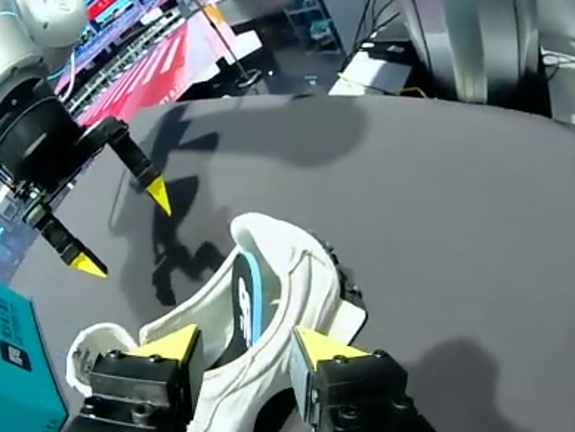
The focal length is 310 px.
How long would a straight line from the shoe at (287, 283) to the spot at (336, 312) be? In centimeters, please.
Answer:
About 6.7 centimeters.
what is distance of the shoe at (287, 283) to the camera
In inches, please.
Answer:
About 7.0 inches.
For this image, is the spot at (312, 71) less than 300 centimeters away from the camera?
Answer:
Yes.
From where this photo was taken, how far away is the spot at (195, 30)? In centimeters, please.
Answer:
About 222.9 centimeters.
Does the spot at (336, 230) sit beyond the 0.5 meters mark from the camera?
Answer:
No.
